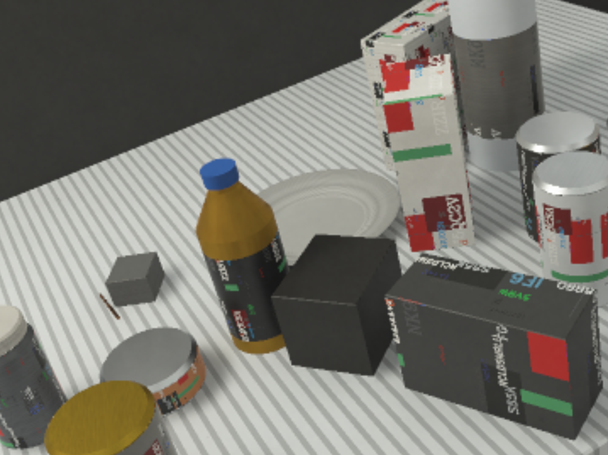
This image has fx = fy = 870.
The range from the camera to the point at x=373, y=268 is 71.5 centimetres.
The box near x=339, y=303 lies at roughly 68.7 centimetres from the camera.
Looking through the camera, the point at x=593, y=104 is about 102.5 centimetres away.
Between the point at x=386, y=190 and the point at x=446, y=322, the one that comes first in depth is the point at x=446, y=322.
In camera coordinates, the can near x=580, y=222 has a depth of 67.6 centimetres.
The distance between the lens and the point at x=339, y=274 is 71.8 centimetres.
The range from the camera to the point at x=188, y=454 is 69.6 centimetres.
